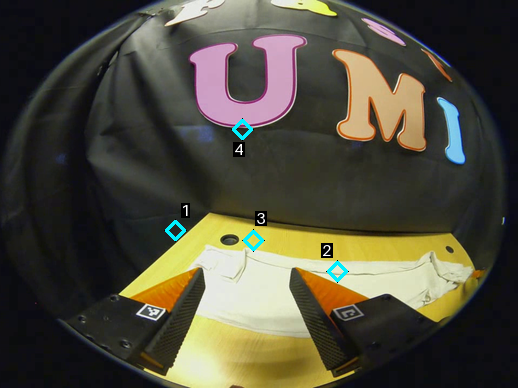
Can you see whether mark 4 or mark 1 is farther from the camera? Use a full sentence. Of mark 4 and mark 1, the more remote from the camera is mark 1.
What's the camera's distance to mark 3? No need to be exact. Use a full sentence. Mark 3 has a depth from the camera of 486 millimetres.
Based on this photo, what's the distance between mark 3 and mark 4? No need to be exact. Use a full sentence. A straight line from mark 3 to mark 4 would be 349 millimetres long.
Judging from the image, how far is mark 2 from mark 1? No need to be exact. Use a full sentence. Measured in 3D, the distance from mark 2 to mark 1 is 561 millimetres.
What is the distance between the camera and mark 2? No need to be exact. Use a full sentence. Measured from the camera, mark 2 is 346 millimetres away.
